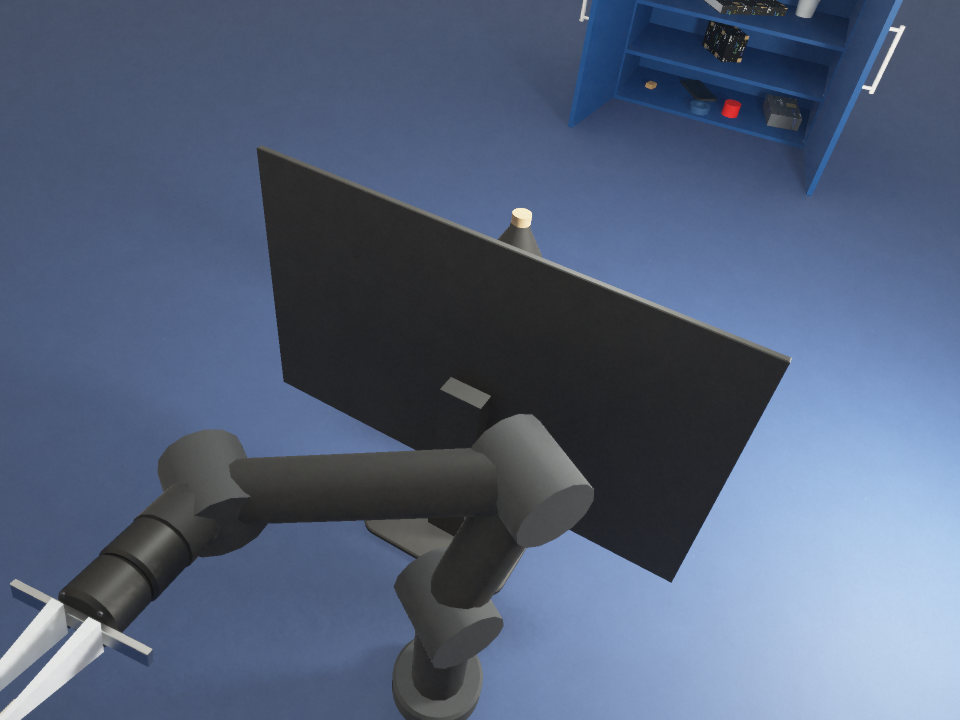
From the camera, how far is point <401, 665>?
A. 1706 millimeters
B. 859 millimeters
Answer: B. 859 millimeters
How far is point <418, 650> located from the monitor at <504, 352>?
A. 170 millimeters
B. 651 millimeters
C. 1274 millimeters
D. 332 millimeters
Answer: D. 332 millimeters
How far back from the lens is the monitor at <504, 352>?
A. 518 millimeters
B. 803 millimeters
Answer: B. 803 millimeters
How far is point <366, 668> from where the picture was taken?
A. 574 millimeters
B. 887 millimeters
Answer: B. 887 millimeters
What distance is point <933, 117> from the camera at?
A. 3708 millimeters
B. 1512 millimeters
C. 2368 millimeters
D. 5807 millimeters
Answer: C. 2368 millimeters
What distance separates point <418, 650> from the camera?
A. 497 millimeters
B. 203 millimeters
C. 318 millimeters
D. 779 millimeters
Answer: D. 779 millimeters
